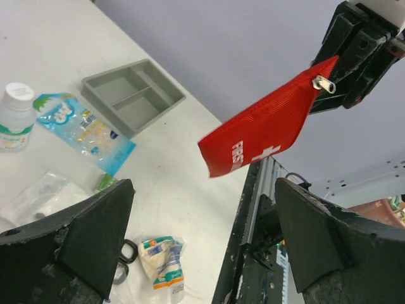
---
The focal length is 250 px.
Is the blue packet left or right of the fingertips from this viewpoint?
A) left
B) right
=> A
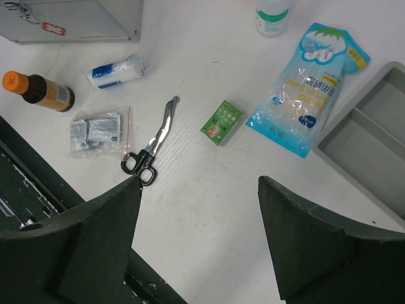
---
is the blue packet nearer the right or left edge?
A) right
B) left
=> A
